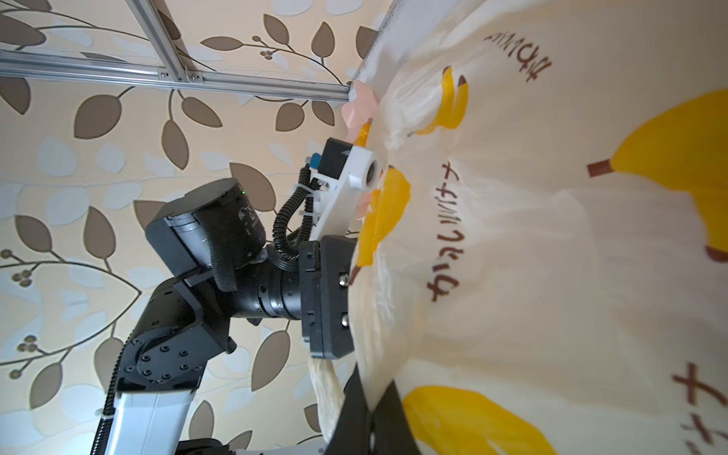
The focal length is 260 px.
**Any idea how far pixel (x=298, y=152) is from pixel (x=66, y=39)? Measure in cm. Number only.**
50.7

**Any idea how far pixel (x=80, y=151) is from pixel (x=279, y=87)? Measure in cm. Number only.**
49.5

**Any idea how far pixel (x=240, y=228) is from pixel (x=363, y=89)? Measure in cm. Number only.**
39.7

**depth from camera for pixel (x=132, y=419)
Measure in cm. Number only.**
21.8

